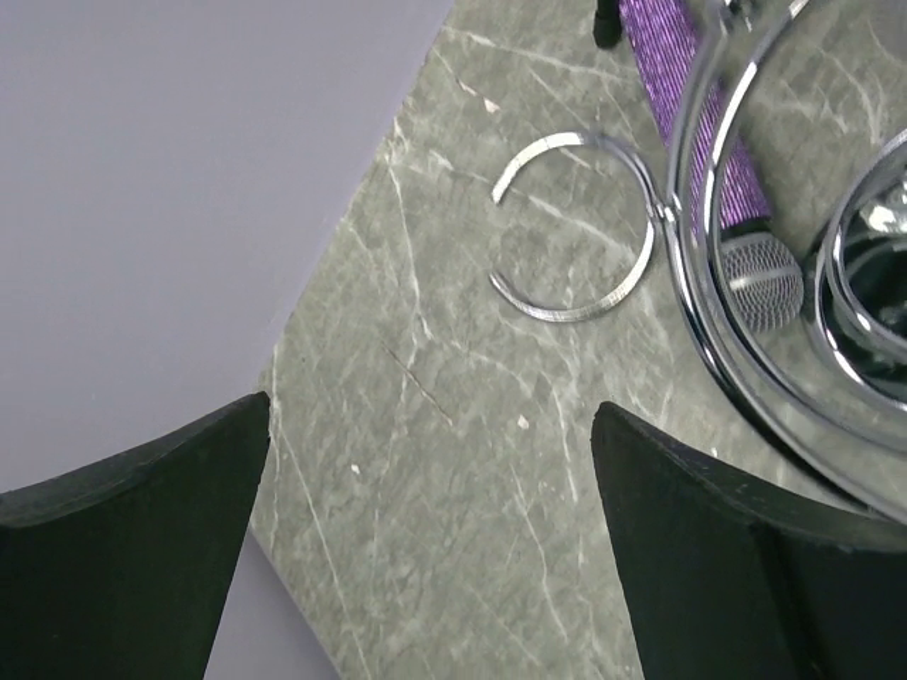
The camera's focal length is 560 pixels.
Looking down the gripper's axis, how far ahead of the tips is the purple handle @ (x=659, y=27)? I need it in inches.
About 11.2in
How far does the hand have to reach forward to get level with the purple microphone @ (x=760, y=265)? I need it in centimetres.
About 14.6cm
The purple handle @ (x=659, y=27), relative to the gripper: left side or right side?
Right
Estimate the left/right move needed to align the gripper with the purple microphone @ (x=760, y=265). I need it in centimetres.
17.3cm to the right
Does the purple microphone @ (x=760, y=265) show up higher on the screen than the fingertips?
Yes
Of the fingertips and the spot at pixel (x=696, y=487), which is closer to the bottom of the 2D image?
The spot at pixel (x=696, y=487)
